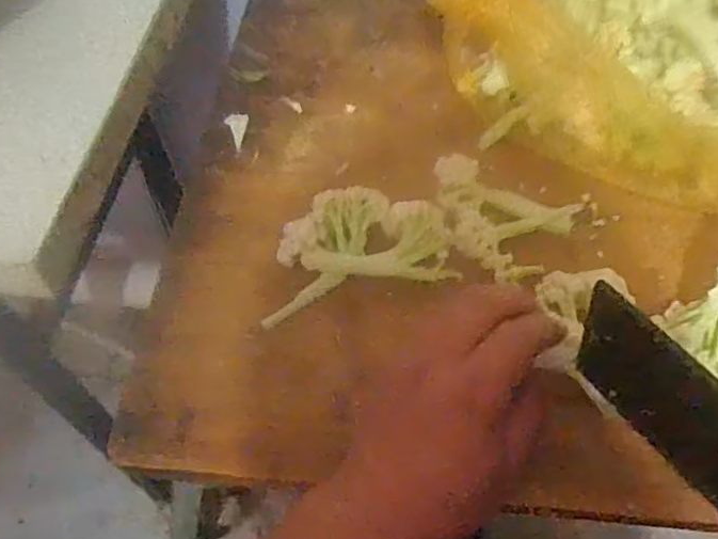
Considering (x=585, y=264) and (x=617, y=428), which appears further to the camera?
(x=585, y=264)

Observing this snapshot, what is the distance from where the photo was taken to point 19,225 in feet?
2.141

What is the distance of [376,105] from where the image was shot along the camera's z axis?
0.536 metres

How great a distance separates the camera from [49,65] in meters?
0.688

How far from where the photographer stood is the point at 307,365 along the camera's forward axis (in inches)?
16.51

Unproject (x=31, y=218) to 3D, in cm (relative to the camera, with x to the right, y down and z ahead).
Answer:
(-32.0, -5.0, 66.3)

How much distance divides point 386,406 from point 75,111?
1.699ft

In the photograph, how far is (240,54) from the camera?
0.570 meters

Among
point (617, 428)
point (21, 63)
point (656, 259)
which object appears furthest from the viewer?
point (21, 63)

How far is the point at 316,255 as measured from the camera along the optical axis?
17.33 inches

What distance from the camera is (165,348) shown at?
16.95 inches

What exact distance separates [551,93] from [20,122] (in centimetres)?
50.0

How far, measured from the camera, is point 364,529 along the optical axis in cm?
35.8

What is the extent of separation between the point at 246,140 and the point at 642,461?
34.6 cm

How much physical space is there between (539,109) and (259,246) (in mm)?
222

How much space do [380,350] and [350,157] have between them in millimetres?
167

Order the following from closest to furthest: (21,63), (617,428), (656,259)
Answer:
(617,428) < (656,259) < (21,63)

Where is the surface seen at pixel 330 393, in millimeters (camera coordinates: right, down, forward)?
(-17, 73, 404)

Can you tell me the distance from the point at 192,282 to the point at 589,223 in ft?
0.900

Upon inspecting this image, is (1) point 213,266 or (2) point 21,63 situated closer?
(1) point 213,266

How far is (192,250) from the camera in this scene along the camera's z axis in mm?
468

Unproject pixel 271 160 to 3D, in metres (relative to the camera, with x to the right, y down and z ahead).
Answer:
(-0.066, -0.082, 0.509)

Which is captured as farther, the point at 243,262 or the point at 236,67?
the point at 236,67
